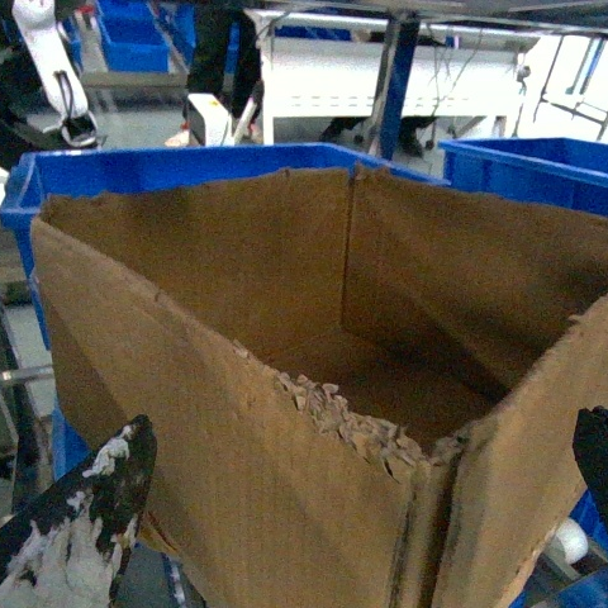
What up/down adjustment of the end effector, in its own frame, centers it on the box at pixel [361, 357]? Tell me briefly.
Go 236 mm down.

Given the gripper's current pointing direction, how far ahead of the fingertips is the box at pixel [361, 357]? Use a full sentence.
In the pointing direction, the distance still to close between the jaws and the box at pixel [361, 357] is 358 mm.

